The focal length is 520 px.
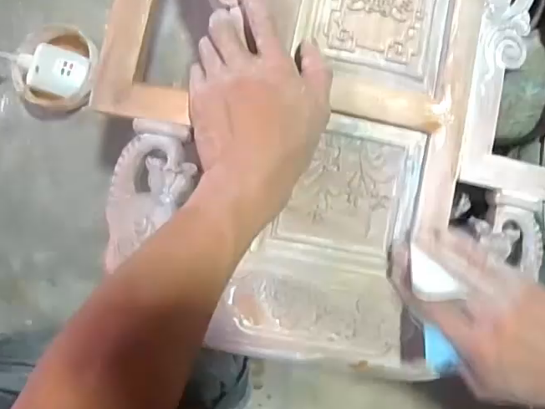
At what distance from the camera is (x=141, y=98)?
395 mm

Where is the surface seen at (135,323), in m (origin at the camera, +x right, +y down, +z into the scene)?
(-0.062, 0.053, 0.223)

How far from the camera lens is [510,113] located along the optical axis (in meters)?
0.422

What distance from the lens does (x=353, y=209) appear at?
39.6cm

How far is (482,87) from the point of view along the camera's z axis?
38.5cm

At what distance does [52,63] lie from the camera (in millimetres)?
527

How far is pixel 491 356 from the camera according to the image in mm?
327

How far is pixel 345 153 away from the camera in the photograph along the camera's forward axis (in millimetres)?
396

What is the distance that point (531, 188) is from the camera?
388mm

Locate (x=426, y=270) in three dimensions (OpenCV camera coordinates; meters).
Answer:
(0.113, 0.048, 0.366)

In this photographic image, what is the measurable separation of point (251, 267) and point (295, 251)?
0.118ft

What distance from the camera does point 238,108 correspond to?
352 mm

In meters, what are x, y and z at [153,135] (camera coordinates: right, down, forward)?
(-0.093, -0.054, 0.392)

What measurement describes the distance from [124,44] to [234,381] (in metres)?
0.344
